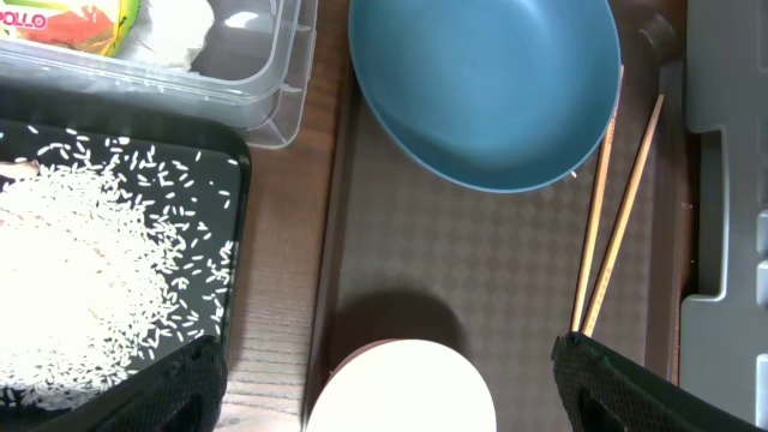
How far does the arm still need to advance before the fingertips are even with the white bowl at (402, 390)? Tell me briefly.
Around 9.5 centimetres forward.
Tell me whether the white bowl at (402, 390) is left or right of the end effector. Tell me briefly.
Right, I think.
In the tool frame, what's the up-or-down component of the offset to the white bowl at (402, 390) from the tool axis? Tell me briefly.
Estimate: 12.7 centimetres down.
